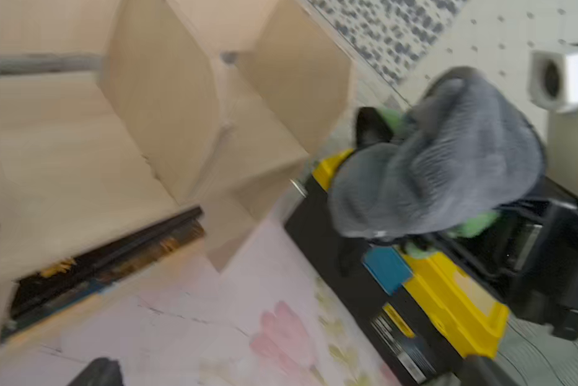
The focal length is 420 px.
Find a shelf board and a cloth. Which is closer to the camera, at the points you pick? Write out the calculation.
Shelf board: pixel (20, 151), depth ≈ 28.4 cm
Cloth: pixel (461, 162), depth ≈ 19.8 cm
Comparison: 19.8 < 28.4
Answer: cloth
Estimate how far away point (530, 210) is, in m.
0.237
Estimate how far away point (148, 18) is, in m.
0.317
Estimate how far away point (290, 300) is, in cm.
65.7
